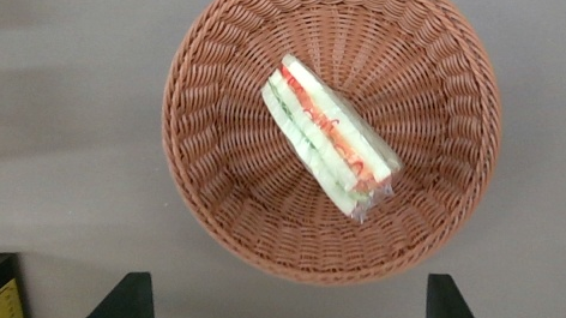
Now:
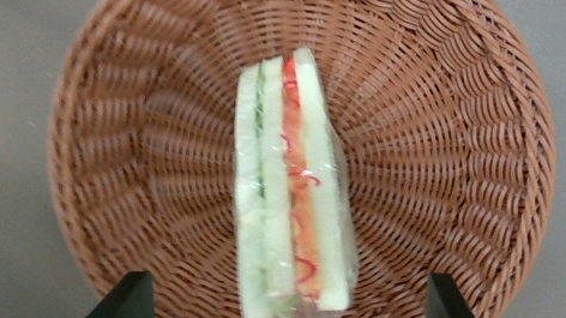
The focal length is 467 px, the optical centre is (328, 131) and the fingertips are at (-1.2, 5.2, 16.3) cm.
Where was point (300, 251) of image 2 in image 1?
[350, 160]
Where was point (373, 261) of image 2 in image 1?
[411, 152]
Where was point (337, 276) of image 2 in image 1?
[375, 159]
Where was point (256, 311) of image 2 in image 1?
[345, 204]
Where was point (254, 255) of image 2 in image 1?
[327, 177]
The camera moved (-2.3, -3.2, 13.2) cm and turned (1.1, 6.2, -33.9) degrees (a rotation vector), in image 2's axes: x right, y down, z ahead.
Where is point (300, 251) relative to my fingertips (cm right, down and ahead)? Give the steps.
Match in image 1: (350, 160)
Lens distortion: small
With the camera's turn undone = (350, 160) rotated by (-1.1, -6.2, 33.9) degrees = (280, 161)
Shift in y = 161 − 251 = -90 px
Pixels from centre = 161 − 131 = 30 px
Depth = (focal length × move down − pixels from centre × move ahead) ÷ shift = (467 × (-3.2) − 30 × 13.2) ÷ (-90) = (-1494.4 − 396) ÷ (-90) = -1890.4 ÷ (-90) = 21.0 cm
Right of the camera = (x − centre x) × depth ÷ focal length = (300 − 328) × 21.0 ÷ 467 = -1.3 cm
Down from the camera = (y − centre y) × depth ÷ focal length = (251 − 131) × 21.0 ÷ 467 = 5.4 cm
Offset = (right, down, depth) − fingertips = (-1.3, 5.4, 21.0) − (-1.2, 5.2, 16.3) = (-0.1, 0.2, 4.7) cm
Is that point where the fingertips would close? no
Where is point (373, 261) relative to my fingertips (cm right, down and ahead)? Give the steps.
Match in image 1: (411, 152)
Lens distortion: small
With the camera's turn undone = (411, 152) rotated by (-1.1, -6.2, 33.9) degrees = (335, 188)
Shift in y = 188 − 261 = -73 px
Pixels from centre = 188 − 131 = 57 px
Depth = (focal length × move down − pixels from centre × move ahead) ÷ shift = (467 × (-3.2) − 57 × 13.2) ÷ (-73) = (-1494.4 − 752.4) ÷ (-73) = -2246.8 ÷ (-73) = 30.8 cm
Right of the camera = (x − centre x) × depth ÷ focal length = (373 − 328) × 30.8 ÷ 467 = 3.0 cm
Down from the camera = (y − centre y) × depth ÷ focal length = (261 − 131) × 30.8 ÷ 467 = 8.6 cm
Offset = (right, down, depth) − fingertips = (3.0, 8.6, 30.8) − (-1.2, 5.2, 16.3) = (4.2, 3.4, 14.5) cm
Is that point where the fingertips would close? no
